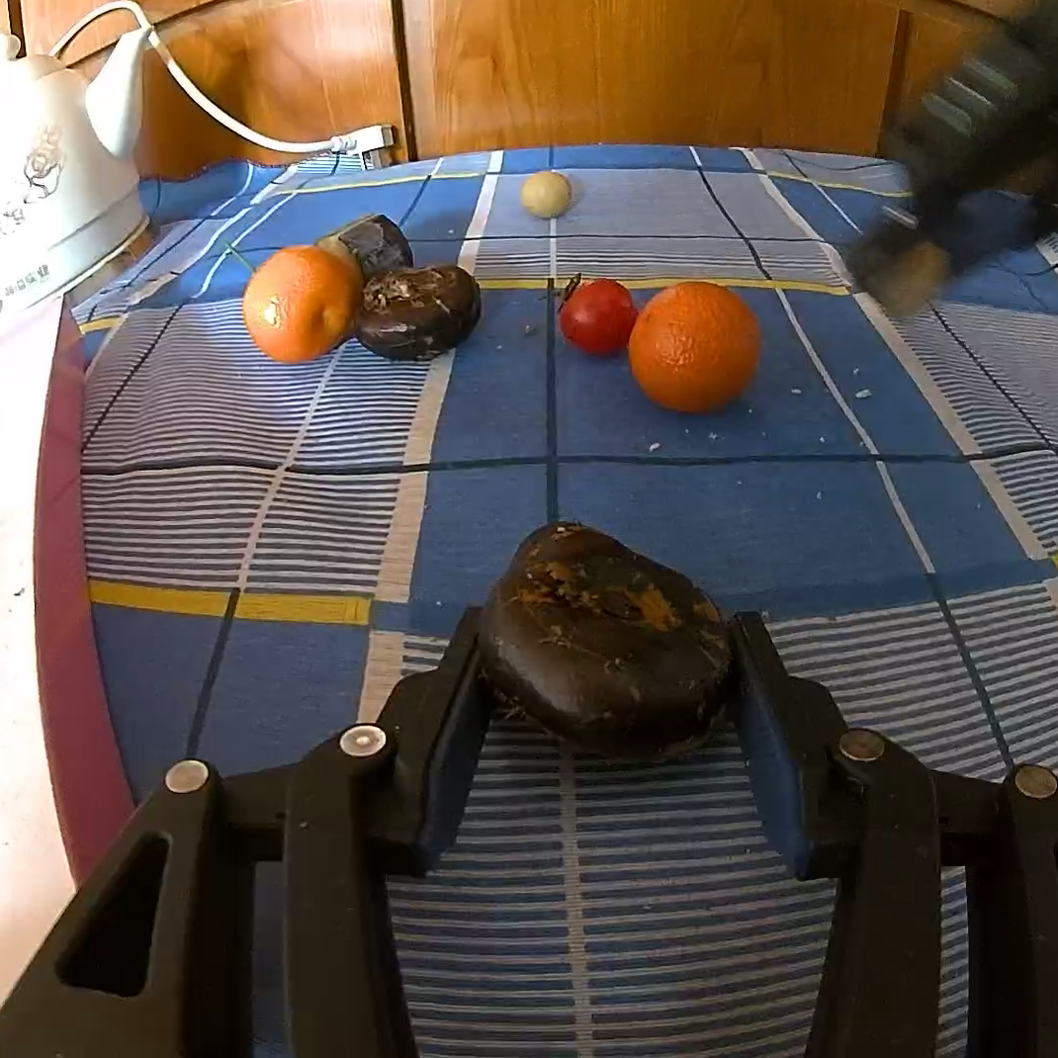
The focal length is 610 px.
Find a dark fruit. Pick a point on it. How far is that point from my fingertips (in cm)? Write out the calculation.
Where the fingertips would meet: pixel (609, 626), depth: about 13.1 cm
Dark fruit: pixel (610, 650), depth: about 9.3 cm
Ahead = object depth - fingertip depth = 9.3 - 13.1 = -3.8 cm
Right of the fingertips: about 0.0 cm
Down from the fingertips: about -0.6 cm
Total distance = sqrt(ahead^2 + right^2 + down^2) = sqrt((-3.8)^2 + 0.0^2 + (-0.6)^2) = 3.8 cm
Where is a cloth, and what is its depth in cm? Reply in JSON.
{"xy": [813, 491], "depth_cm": 16.0}
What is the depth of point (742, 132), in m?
0.42
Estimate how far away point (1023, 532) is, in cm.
14.9
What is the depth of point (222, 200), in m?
0.36
